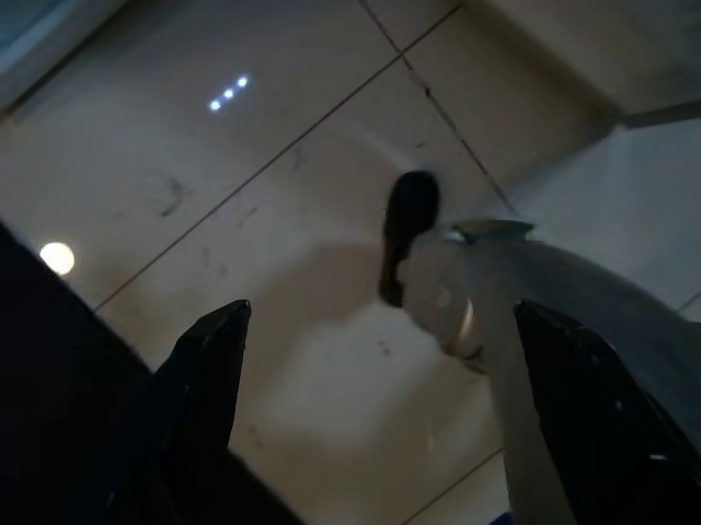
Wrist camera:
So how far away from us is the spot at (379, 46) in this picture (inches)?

22.8 inches

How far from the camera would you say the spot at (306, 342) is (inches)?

25.2 inches

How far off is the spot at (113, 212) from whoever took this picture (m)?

0.606 meters

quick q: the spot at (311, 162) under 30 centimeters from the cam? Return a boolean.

False

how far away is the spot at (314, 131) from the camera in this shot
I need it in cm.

59.6 centimeters

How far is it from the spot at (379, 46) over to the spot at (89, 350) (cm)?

58.6 centimeters

